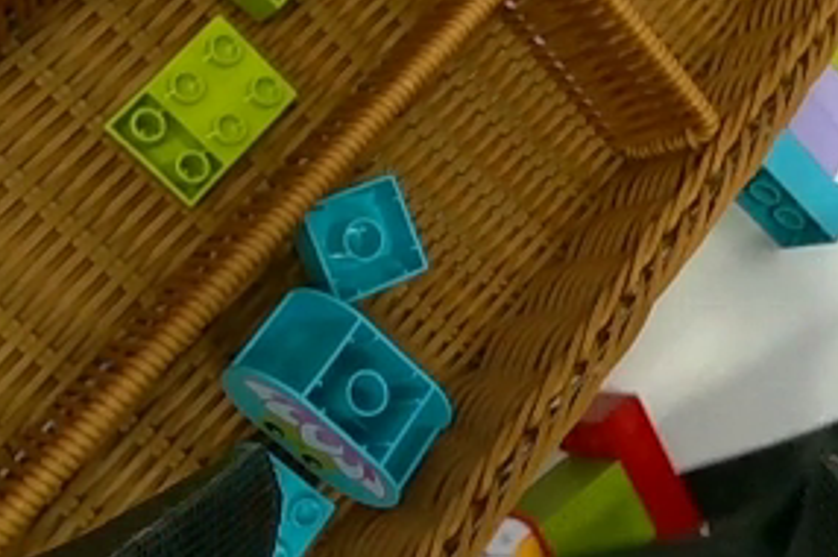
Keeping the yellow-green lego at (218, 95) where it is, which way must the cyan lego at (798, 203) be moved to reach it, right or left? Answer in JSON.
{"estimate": "left"}
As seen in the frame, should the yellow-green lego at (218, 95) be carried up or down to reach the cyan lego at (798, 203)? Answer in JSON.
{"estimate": "down"}
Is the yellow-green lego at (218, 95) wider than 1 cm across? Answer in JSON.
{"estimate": true}
